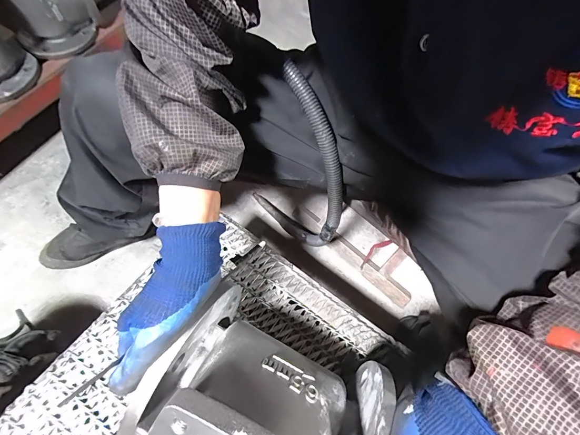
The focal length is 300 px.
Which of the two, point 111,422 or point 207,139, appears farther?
point 111,422

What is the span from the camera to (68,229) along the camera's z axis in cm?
61.9

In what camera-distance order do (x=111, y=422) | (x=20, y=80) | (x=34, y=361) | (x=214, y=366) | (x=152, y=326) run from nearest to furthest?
(x=152, y=326), (x=214, y=366), (x=111, y=422), (x=34, y=361), (x=20, y=80)

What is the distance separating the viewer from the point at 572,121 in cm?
15.6

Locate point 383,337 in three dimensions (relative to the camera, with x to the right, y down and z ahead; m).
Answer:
(0.133, 0.171, 0.423)

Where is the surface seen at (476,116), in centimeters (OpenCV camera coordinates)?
(11.7, -6.3, 18.6)

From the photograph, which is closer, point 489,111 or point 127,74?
point 489,111

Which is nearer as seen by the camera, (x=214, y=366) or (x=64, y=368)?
(x=214, y=366)

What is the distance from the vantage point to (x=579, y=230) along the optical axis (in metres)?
0.286

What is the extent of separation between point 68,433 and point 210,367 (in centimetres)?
26.4

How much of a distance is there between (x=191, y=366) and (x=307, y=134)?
28.3cm

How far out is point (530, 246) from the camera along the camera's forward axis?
0.289 meters

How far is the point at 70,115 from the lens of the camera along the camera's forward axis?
290mm

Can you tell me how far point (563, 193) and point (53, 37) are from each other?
1.001 m

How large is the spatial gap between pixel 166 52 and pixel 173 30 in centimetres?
1.7

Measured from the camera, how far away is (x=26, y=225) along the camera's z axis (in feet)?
2.232

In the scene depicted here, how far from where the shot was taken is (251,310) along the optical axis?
1.427ft

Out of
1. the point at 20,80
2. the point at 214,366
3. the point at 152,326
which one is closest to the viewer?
the point at 152,326

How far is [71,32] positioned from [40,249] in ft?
1.725

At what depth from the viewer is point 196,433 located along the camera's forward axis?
19.3 cm

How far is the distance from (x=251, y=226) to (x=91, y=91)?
444 mm

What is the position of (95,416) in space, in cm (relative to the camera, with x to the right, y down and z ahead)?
(-24.5, 25.1, 37.6)

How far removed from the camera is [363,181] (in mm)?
391
